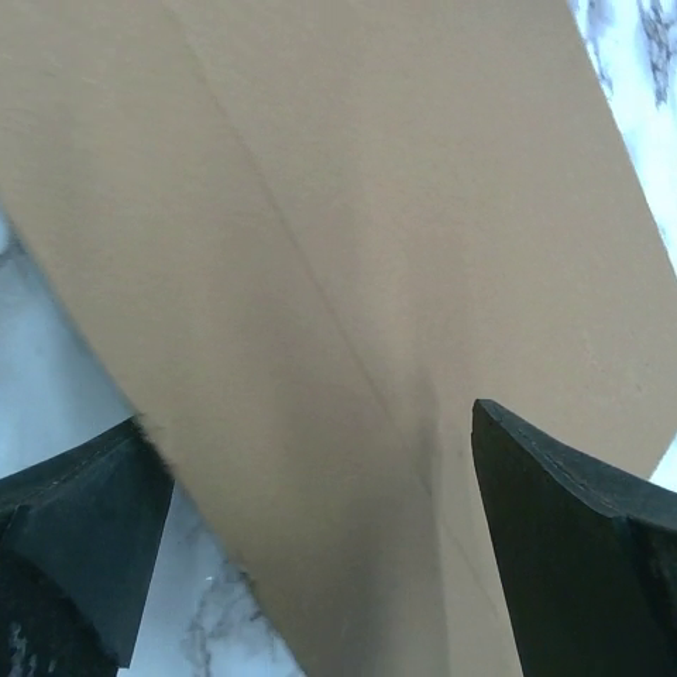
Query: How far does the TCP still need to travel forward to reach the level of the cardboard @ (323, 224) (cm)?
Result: 5.0 cm
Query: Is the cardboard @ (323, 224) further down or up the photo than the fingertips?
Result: up
